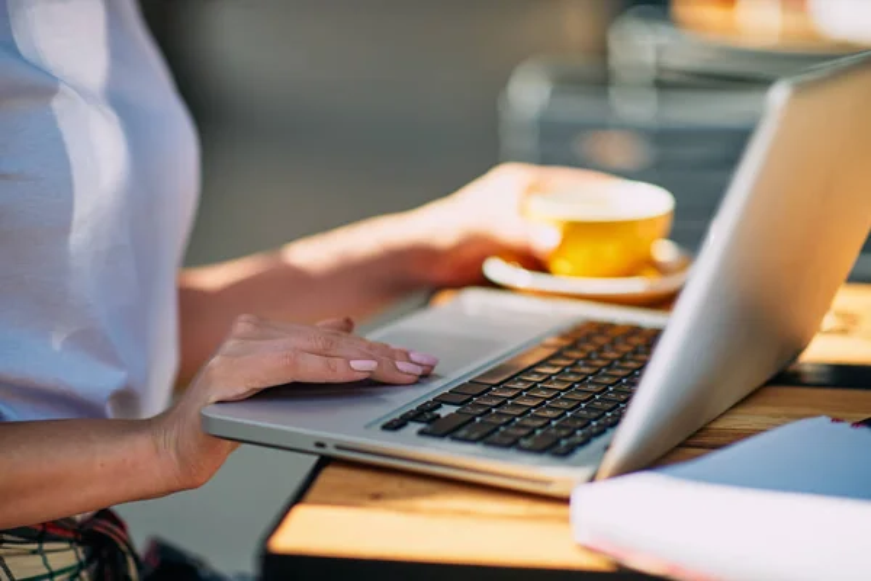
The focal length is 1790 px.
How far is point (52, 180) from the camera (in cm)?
117.4
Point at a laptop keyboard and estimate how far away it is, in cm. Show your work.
Position in the image: (545, 394)
Opposite edges: (382, 429), (649, 356)
Span in the image = √((649 - 382)² + (429 - 356)²) = 277 px
Actual span ≈ 16.2 cm
Depth = focal length × actual span / span in the image = 1790 × 16.2 / 277 = 104.7 cm
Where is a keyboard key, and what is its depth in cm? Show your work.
Position in the image: (514, 365)
Opposite edges: (473, 381), (555, 347)
Span in the image = √((555 - 473)² + (381 - 347)²) = 89 px
Actual span ≈ 5.5 cm
Depth = focal length × actual span / span in the image = 1790 × 5.5 / 89 = 110.6 cm
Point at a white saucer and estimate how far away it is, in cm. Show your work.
Position in the image: (601, 286)
Opposite edges: (484, 275), (687, 276)
Span in the image = √((687 - 484)² + (276 - 275)²) = 203 px
Actual span ≈ 15.3 cm
Depth = focal length × actual span / span in the image = 1790 × 15.3 / 203 = 134.9 cm
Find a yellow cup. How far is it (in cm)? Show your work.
Position in the image: (603, 225)
Opposite edges: (527, 218), (671, 221)
Span in the image = √((671 - 527)² + (221 - 218)²) = 144 px
Actual span ≈ 11.0 cm
Depth = focal length × actual span / span in the image = 1790 × 11.0 / 144 = 136.7 cm
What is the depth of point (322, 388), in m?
1.059
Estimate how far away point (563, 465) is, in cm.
94.5
